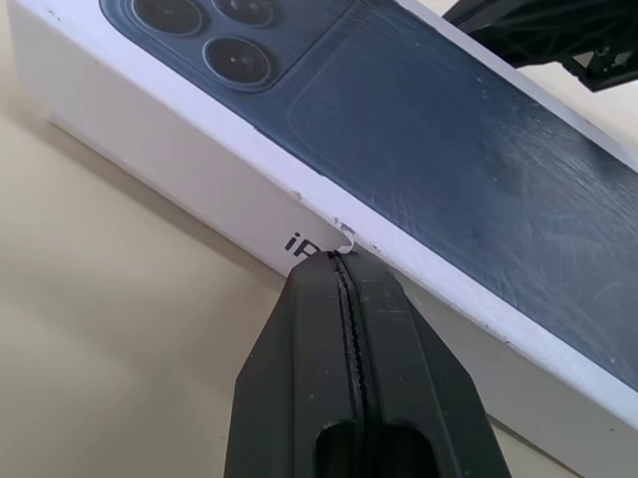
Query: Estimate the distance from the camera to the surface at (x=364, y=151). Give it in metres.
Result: Approximately 0.113 m
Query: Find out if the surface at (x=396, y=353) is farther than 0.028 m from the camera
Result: Yes
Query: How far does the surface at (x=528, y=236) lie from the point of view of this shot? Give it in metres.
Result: Approximately 0.125 m
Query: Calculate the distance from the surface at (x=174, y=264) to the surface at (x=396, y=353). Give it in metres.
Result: Approximately 0.067 m
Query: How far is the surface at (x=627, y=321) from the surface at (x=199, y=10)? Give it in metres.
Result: Approximately 0.125 m
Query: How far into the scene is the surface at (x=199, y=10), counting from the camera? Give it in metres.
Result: Approximately 0.115 m
